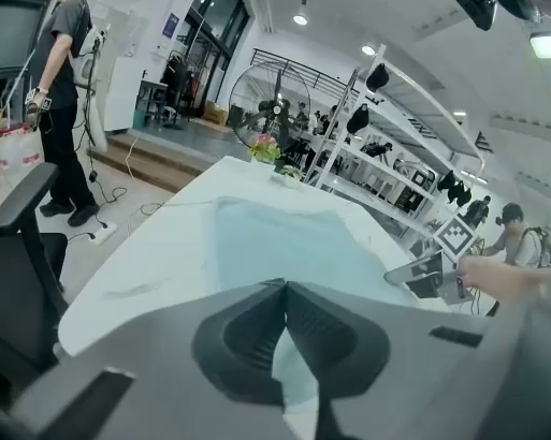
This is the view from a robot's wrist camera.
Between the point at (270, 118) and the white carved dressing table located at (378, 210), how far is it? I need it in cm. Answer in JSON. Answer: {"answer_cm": null}
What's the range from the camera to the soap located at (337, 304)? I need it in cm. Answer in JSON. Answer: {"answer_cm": null}
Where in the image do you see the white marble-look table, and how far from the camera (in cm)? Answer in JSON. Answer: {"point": [156, 246], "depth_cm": 19.2}
